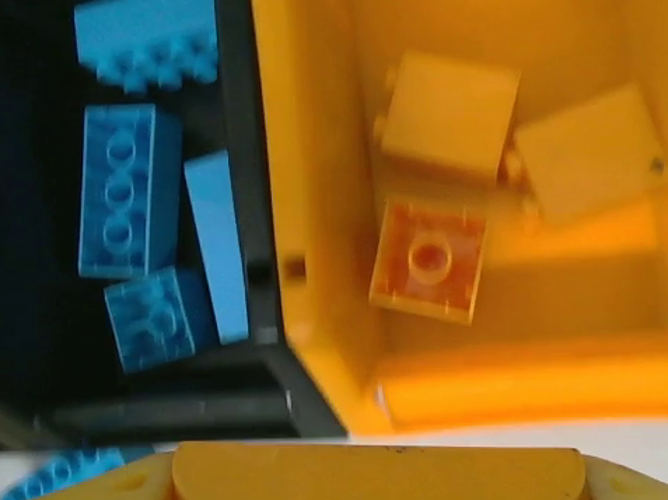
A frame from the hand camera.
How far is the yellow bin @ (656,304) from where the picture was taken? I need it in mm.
189 millimetres

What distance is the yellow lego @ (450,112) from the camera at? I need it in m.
0.175 metres

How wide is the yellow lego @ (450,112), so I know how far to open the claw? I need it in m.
0.039 metres

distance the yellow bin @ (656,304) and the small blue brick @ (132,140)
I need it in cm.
20.2 centimetres

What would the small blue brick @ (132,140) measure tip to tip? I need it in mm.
66 millimetres

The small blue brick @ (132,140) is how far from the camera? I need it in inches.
8.3 inches

